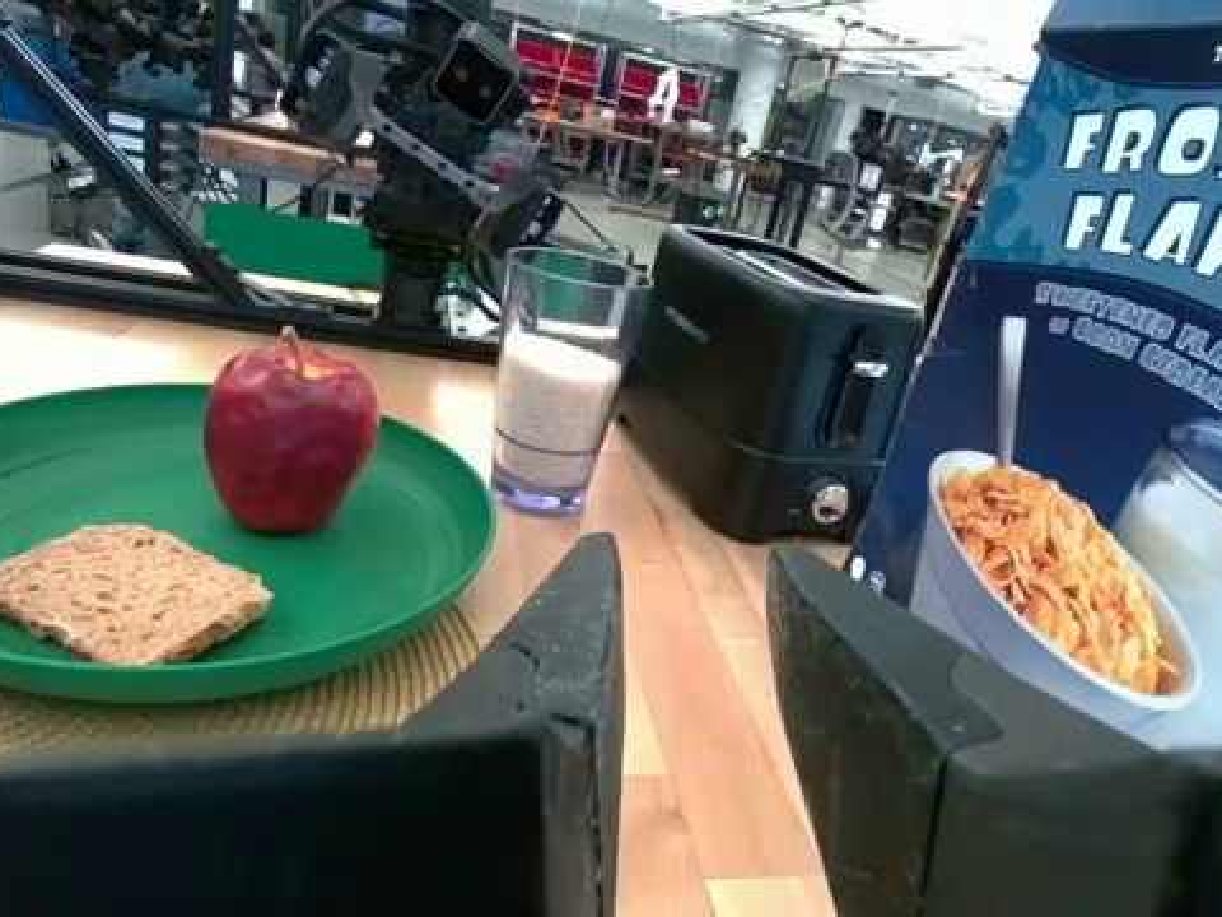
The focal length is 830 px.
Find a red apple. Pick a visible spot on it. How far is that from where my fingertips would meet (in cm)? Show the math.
Where the fingertips would meet: at (715, 599), depth ≈ 10.9 cm
Red apple: at (294, 411), depth ≈ 35.6 cm
Ahead = object depth − fingertip depth = 35.6 − 10.9 = 24.7 cm
Right of the fingertips ≈ -15.7 cm
Down from the fingertips ≈ -3.8 cm
Straight-line distance = √(ahead² + right² + down²) = √(24.7² + (-15.7)² + (-3.8)²) = 29.5 cm
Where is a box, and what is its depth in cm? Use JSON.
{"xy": [1210, 253], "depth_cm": 22.1}
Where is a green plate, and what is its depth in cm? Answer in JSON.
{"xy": [57, 462], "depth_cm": 39.5}
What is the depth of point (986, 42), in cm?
446.2
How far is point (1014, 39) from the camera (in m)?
4.443
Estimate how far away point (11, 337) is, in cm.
56.7
